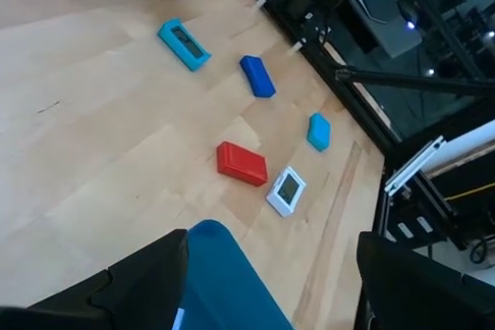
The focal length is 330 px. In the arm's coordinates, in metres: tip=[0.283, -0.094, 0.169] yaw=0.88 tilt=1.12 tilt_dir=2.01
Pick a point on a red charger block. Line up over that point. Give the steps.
Red charger block: pixel (241, 163)
Spot straight below the gripper: (82, 327)
Error right in the picture ≈ 0.118 m
Error up in the picture ≈ 0.186 m
Picture right, in the arm's axes = (cos(yaw), sin(yaw)) = (cos(0.88), sin(0.88)) = (0.637, 0.771)
Picture up, in the arm's axes = (-sin(yaw), cos(yaw)) = (-0.771, 0.637)
Move = error right * picture right + error up * picture up = 0.118 * (0.637, 0.771) + 0.186 * (-0.771, 0.637) = (-0.068, 0.209) m
Target = tip + move = (0.283, -0.094) + (-0.068, 0.209) = (0.215, 0.115) m
Distance to move = sqrt((-0.068)^2 + 0.209^2) = 0.220 m
Lined up before moving (within 0.02 m)? 0.220 >= 0.02, so no
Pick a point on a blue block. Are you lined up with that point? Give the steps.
Blue block: pixel (253, 65)
Spot straight below the gripper: (82, 327)
Error right in the picture ≈ 0.134 m
Error up in the picture ≈ 0.372 m
Picture right, in the arm's axes = (cos(yaw), sin(yaw)) = (cos(0.88), sin(0.88)) = (0.637, 0.771)
Picture up, in the arm's axes = (-sin(yaw), cos(yaw)) = (-0.771, 0.637)
Move = error right * picture right + error up * picture up = 0.134 * (0.637, 0.771) + 0.372 * (-0.771, 0.637) = (-0.201, 0.340) m
Target = tip + move = (0.283, -0.094) + (-0.201, 0.340) = (0.082, 0.246) m
Distance to move = sqrt((-0.201)^2 + 0.340^2) = 0.395 m
Lined up (within 0.02 m)? 0.395 >= 0.02, so no
